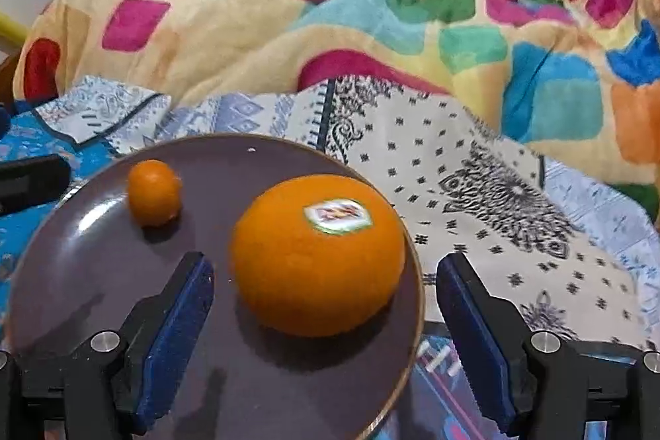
What's the large orange @ (317, 249)'s width?

roughly 62 mm

Could you estimate how far the brown plate @ (269, 410) is from the camera?

roughly 134 mm

